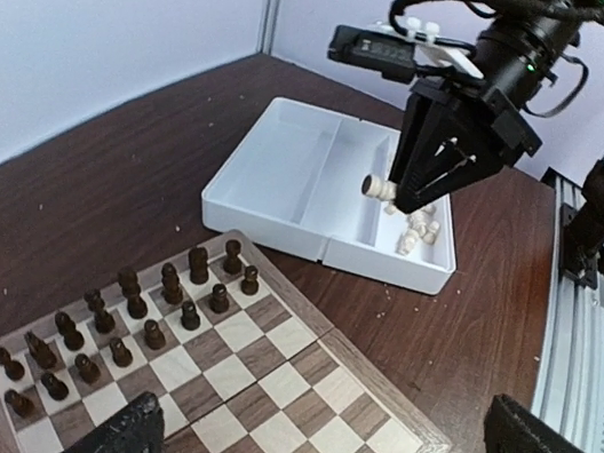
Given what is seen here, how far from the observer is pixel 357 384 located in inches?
11.19

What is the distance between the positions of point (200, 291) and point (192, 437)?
128 mm

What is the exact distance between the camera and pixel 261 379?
276 mm

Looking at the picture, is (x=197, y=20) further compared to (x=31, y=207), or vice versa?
(x=197, y=20)

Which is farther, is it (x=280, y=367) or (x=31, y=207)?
(x=31, y=207)

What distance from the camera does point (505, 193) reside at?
0.57 m

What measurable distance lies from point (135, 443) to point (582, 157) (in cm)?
82.5

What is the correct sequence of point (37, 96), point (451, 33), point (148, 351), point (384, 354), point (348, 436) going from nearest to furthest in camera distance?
point (348, 436)
point (148, 351)
point (384, 354)
point (37, 96)
point (451, 33)

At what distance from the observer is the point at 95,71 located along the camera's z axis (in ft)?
1.73

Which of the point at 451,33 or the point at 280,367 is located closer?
the point at 280,367

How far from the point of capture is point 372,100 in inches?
28.85

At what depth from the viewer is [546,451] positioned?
0.06m

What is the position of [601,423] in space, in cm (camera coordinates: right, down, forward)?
(31.8, 21.6, 28.9)

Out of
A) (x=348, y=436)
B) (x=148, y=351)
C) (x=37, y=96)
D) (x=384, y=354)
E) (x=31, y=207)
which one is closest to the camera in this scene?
(x=348, y=436)

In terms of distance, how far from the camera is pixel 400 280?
1.280 feet

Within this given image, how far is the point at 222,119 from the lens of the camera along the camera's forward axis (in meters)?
0.58

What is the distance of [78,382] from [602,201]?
0.63 metres

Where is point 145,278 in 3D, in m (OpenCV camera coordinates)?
(-0.140, 0.047, 0.325)

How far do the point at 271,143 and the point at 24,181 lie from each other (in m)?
0.35

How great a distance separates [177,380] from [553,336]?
0.40m

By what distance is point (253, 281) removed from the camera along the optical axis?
1.080 feet

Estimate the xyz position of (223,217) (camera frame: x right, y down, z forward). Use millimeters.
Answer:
(-81, -9, 393)

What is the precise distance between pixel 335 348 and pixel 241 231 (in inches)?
5.95
